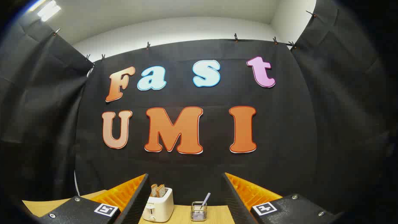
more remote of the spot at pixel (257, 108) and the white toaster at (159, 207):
spot at pixel (257, 108)
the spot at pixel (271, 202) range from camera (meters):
0.070
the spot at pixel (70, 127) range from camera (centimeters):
81.3
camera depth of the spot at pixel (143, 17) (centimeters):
172.3
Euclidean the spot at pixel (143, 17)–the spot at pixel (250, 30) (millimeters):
1742
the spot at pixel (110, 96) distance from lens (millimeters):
937
